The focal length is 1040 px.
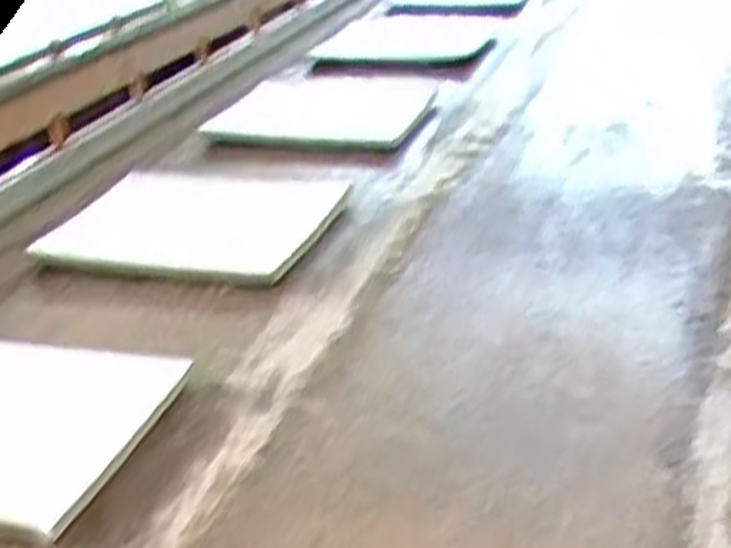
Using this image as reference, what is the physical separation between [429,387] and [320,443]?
0.312ft

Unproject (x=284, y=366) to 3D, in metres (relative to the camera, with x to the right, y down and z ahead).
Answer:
(-0.064, 0.073, 0.829)

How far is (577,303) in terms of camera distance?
0.888 metres

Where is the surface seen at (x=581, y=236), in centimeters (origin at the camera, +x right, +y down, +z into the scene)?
(21.4, -3.7, 101.9)

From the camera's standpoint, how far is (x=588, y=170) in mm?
1216

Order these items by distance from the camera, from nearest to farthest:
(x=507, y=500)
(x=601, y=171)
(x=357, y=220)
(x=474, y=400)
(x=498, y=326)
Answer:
(x=507, y=500), (x=474, y=400), (x=498, y=326), (x=357, y=220), (x=601, y=171)

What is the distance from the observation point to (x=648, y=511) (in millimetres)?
635

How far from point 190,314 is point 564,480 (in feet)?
1.316

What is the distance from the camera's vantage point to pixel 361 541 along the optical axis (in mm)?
643

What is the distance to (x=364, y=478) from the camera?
0.699 m

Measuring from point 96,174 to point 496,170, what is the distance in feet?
1.555

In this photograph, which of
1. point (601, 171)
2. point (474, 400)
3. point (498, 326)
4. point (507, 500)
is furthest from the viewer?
point (601, 171)

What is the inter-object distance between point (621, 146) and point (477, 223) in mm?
275

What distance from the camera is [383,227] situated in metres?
1.055

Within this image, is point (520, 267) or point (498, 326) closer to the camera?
point (498, 326)

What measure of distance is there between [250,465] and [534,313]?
0.961ft

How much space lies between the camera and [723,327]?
2.773ft

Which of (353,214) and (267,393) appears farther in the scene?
(353,214)

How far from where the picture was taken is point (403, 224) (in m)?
1.065

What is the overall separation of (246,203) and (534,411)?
1.795 feet

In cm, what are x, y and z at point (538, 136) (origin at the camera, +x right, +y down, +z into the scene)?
(21.2, -16.8, 126.3)

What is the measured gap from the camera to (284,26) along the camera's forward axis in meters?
1.893

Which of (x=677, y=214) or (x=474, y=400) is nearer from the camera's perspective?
(x=474, y=400)
